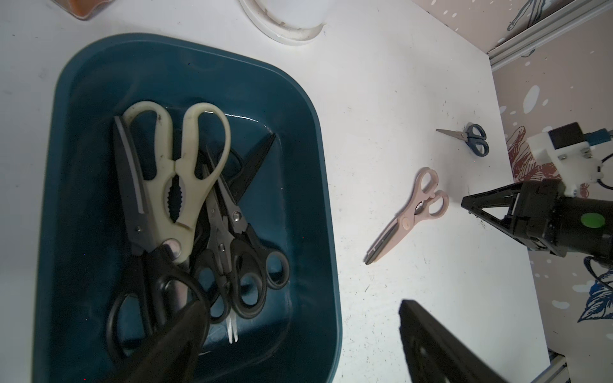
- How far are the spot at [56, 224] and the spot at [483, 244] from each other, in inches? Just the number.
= 22.4
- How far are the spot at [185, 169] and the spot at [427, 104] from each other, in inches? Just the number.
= 16.9
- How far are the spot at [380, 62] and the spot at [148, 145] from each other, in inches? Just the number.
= 14.1
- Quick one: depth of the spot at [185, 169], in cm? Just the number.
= 16.9
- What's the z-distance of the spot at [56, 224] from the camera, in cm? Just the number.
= 10.3
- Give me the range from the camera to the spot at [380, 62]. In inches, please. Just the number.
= 14.2
